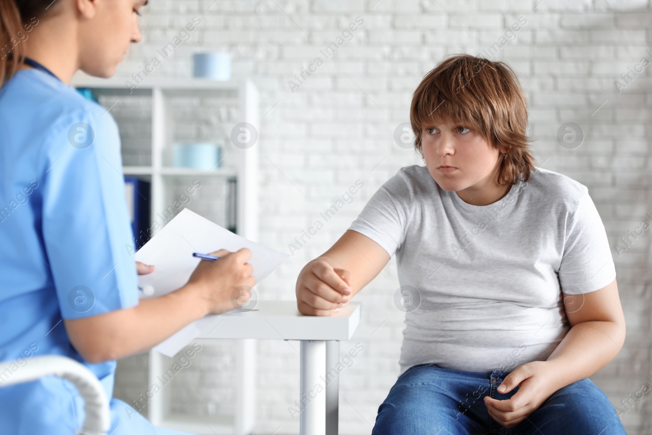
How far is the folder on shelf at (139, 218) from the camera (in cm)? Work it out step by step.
Endpoints: (133, 177), (139, 248)
Physical span ≈ 34.2 cm
Span in pixels = √((139 - 133)² + (248 - 177)²) = 71 px
Focal length ≈ 520 px
Depth = focal length × physical span / span in pixels = 520 × 34.2 / 71 = 250.5 cm
